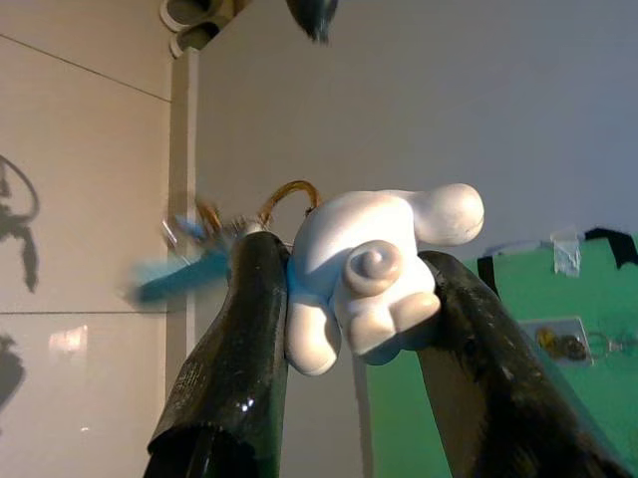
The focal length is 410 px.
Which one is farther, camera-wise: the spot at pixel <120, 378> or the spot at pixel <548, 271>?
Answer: spot at pixel <120, 378>
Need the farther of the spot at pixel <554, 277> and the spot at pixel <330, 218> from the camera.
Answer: spot at pixel <554, 277>
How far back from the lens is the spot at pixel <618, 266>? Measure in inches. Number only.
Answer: 15.0
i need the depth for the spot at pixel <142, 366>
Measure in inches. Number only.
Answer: 35.4
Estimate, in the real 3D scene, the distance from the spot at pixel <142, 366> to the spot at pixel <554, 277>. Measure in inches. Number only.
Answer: 32.7
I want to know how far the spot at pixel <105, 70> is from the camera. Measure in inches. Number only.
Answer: 38.4
